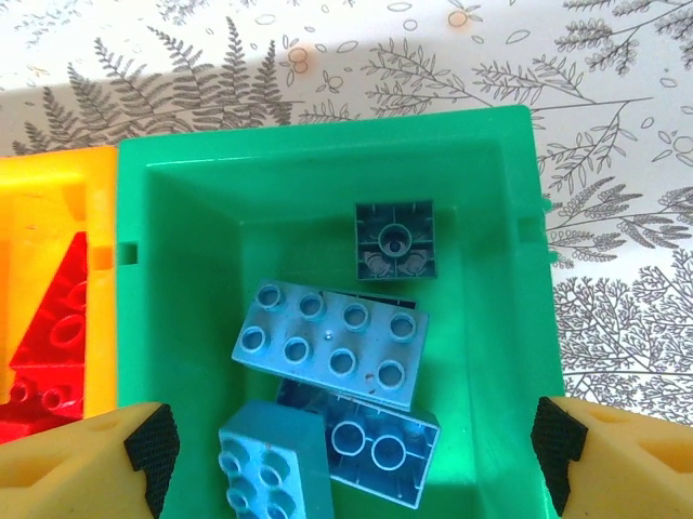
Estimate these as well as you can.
Q1. The green container at (x=487, y=162) to the spot at (x=458, y=290), how far? (Unit: millimeters)
A1. Approximately 72 millimeters.

Q2. The spot at (x=17, y=382) to the spot at (x=500, y=160), how far? (Unit: millimeters)
A2. Approximately 209 millimeters.

Q3. The spot at (x=563, y=456) to the spot at (x=618, y=322), how far? (Unit: millimeters)
A3. Approximately 121 millimeters.

Q4. The spot at (x=186, y=350) to the spot at (x=266, y=104), how far? (Unit: millimeters)
A4. Approximately 128 millimeters.

Q5. Check which of the green container at (x=487, y=162) and the spot at (x=618, y=322) is farther from the camera.
A5. The spot at (x=618, y=322) is the more distant one.

Q6. In this image, is the spot at (x=500, y=160) over 60 millimeters away from the camera? Return a boolean.
A6. True

Q7. What depth does the camera see the spot at (x=17, y=382) at? (Unit: millimeters)
A7. It's about 178 millimeters away.

